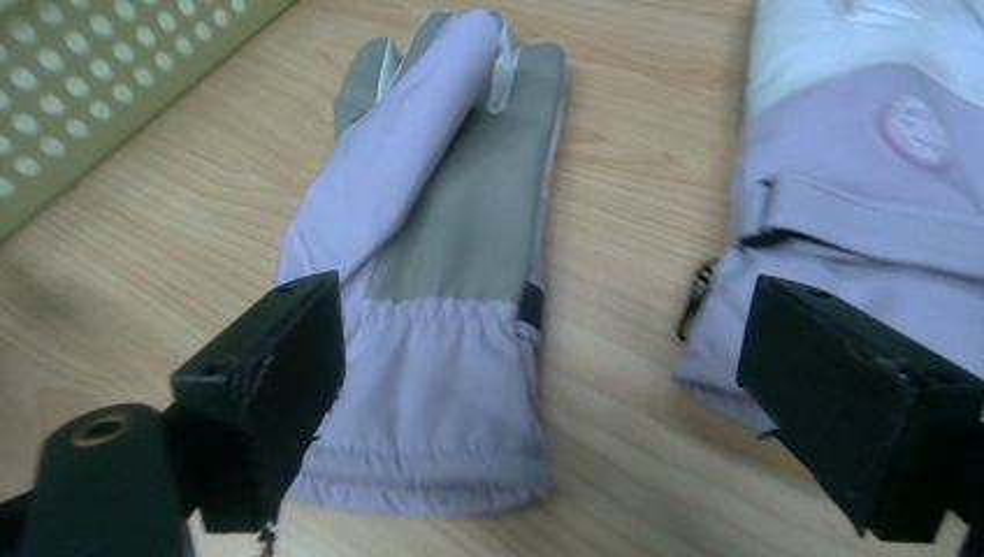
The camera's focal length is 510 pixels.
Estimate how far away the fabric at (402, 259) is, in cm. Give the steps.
Physical size ≈ 9.5 cm
Endpoints: (282, 254), (540, 266)
Size in pixels = √((540 − 282)² + (266 − 254)²) = 258 px
Distance from the camera = focal length × physical size / size in pixels = 510 × 9.5 / 258 = 18.8 cm
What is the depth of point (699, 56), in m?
0.260
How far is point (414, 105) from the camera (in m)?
0.192
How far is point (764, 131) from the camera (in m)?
0.191
